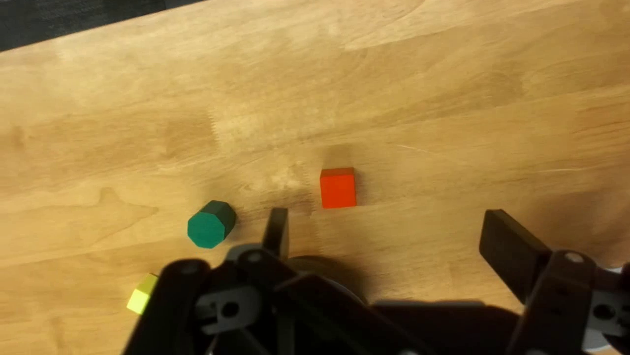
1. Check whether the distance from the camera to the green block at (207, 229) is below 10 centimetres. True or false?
false
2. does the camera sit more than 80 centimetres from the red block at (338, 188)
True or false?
false
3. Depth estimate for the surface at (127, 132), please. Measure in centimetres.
37.2 centimetres
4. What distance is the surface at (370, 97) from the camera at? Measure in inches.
13.5 inches
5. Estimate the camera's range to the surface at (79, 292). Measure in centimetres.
43.3 centimetres
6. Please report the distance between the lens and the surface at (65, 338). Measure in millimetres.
455 millimetres
